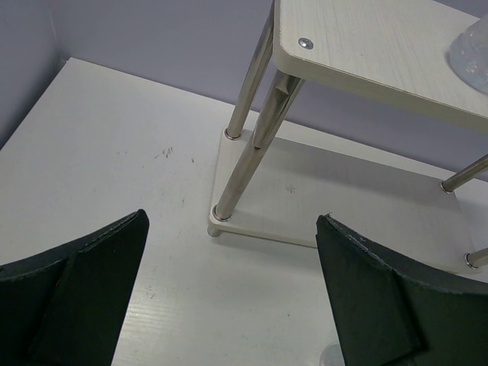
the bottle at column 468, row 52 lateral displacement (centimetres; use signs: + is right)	+19.4
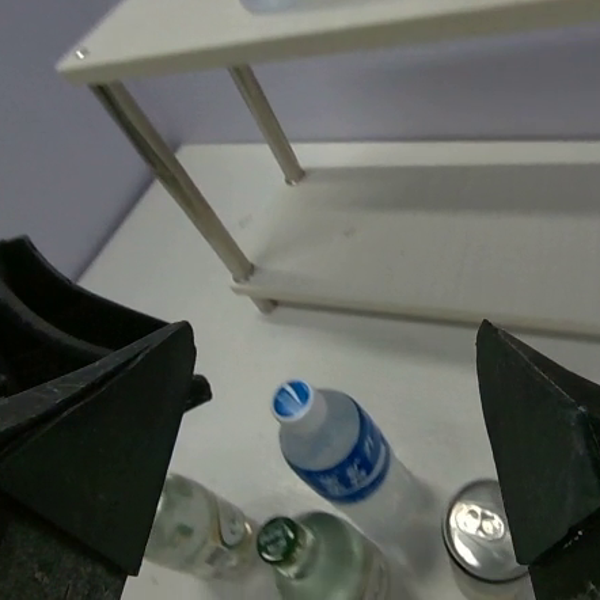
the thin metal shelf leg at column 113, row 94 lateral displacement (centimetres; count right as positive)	-19.1
